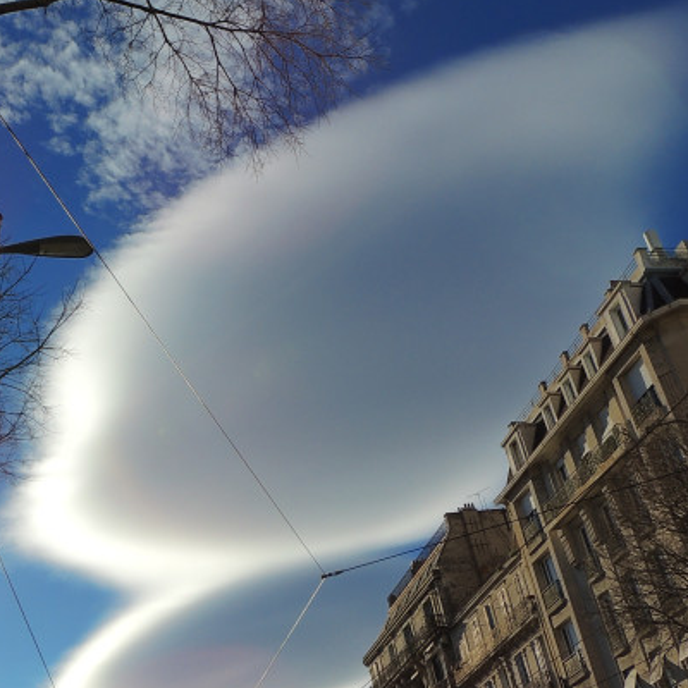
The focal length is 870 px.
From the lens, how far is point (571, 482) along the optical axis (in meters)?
32.2

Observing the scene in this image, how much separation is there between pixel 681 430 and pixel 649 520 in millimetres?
1999

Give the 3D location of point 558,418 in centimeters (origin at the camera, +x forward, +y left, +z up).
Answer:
(3386, -832, -290)

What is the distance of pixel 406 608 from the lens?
48.5 metres

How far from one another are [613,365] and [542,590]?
10.1 m

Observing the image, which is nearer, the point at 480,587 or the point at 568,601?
the point at 568,601

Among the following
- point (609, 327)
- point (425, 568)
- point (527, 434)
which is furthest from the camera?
point (425, 568)

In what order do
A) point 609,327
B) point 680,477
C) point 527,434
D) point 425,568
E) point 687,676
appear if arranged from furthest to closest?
point 425,568, point 527,434, point 609,327, point 687,676, point 680,477

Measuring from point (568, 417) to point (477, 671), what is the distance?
552 inches

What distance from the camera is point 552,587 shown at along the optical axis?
33.5m

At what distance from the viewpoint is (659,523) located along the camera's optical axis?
1726 cm

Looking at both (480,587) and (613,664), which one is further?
(480,587)

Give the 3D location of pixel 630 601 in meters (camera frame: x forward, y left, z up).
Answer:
(18.74, -6.15, -5.51)

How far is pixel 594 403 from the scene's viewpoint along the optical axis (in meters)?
31.3

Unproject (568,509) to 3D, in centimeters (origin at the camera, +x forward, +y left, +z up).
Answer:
(3214, -827, -611)

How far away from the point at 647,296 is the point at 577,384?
500 centimetres

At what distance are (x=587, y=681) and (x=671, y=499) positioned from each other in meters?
16.4

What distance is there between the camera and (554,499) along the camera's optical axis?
3383cm

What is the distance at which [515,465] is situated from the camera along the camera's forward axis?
36947mm

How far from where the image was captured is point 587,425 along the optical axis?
31.8 metres

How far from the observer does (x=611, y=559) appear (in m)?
19.4

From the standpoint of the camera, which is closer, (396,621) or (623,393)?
(623,393)

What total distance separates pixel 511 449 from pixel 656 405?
1117 cm
